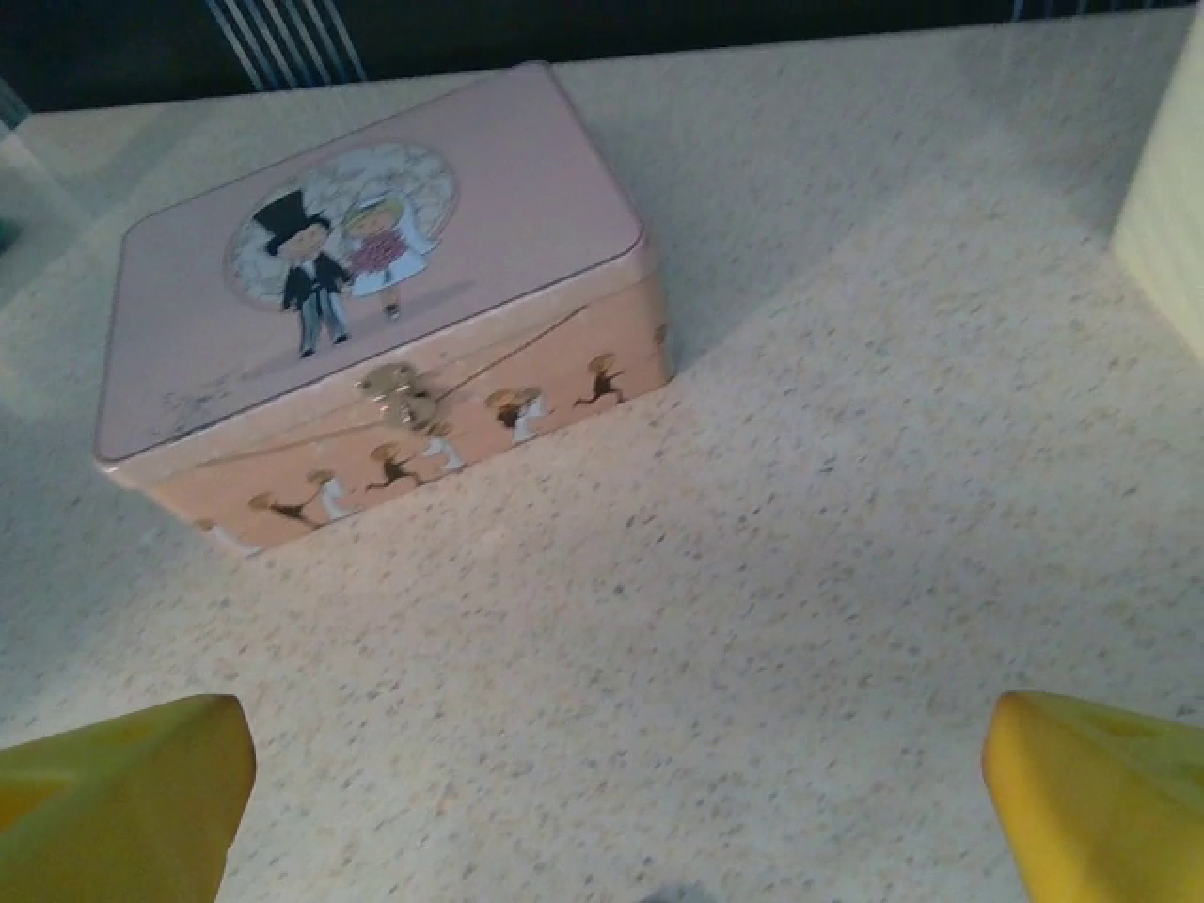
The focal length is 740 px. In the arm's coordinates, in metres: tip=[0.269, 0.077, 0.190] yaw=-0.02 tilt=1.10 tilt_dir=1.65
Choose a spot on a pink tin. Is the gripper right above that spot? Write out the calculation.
Pink tin: pixel (424, 292)
Spot straight below the gripper: (726, 892)
Gap right in the image ≈ -0.097 m
Gap up in the image ≈ 0.209 m
Image right, in the arm's axes = (cos(yaw), sin(yaw)) = (cos(-0.02), sin(-0.02)) = (1.000, -0.020)
Image up, in the arm's axes = (-sin(yaw), cos(yaw)) = (0.020, 1.000)
Move = gap right · image right + gap up · image up = -0.097 · (1.000, -0.020) + 0.209 · (0.020, 1.000) = (-0.093, 0.211) m
Goal = tip + move = (0.269, 0.077) + (-0.093, 0.211) = (0.176, 0.288) m
Distance to move = √((-0.093)² + 0.211²) = 0.231 m
Lined up (within 0.02 m)? 0.231 ≥ 0.02, so no
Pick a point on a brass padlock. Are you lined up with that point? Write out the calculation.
Brass padlock: pixel (390, 384)
Spot straight below the gripper: (726, 892)
Gap right in the image ≈ -0.111 m
Gap up in the image ≈ 0.173 m
Image right, in the arm's axes = (cos(yaw), sin(yaw)) = (cos(-0.02), sin(-0.02)) = (1.000, -0.020)
Image up, in the arm's axes = (-sin(yaw), cos(yaw)) = (0.020, 1.000)
Move = gap right · image right + gap up · image up = -0.111 · (1.000, -0.020) + 0.173 · (0.020, 1.000) = (-0.108, 0.175) m
Goal = tip + move = (0.269, 0.077) + (-0.108, 0.175) = (0.161, 0.252) m
Distance to move = √((-0.108)² + 0.175²) = 0.206 m
Lined up (within 0.02 m)? 0.206 ≥ 0.02, so no
